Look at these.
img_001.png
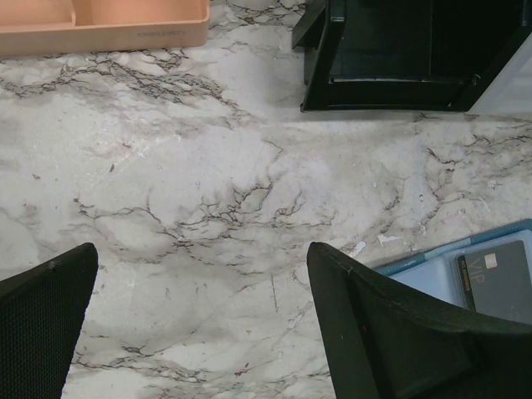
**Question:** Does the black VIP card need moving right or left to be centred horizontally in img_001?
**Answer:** left

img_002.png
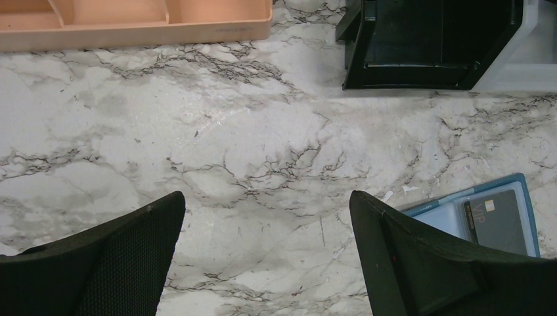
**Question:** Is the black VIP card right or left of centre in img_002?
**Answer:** right

